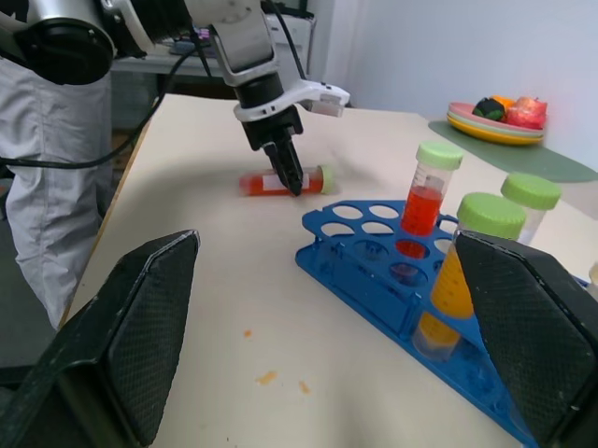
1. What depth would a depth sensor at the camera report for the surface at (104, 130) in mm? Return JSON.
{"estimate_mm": 849}
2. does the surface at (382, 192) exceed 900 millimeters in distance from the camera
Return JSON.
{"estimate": false}
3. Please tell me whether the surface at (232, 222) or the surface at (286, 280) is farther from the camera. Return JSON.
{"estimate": "surface at (232, 222)"}
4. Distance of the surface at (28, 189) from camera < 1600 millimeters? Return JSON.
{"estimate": true}
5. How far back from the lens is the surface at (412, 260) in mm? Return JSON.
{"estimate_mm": 272}
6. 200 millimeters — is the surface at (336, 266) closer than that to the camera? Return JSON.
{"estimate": false}
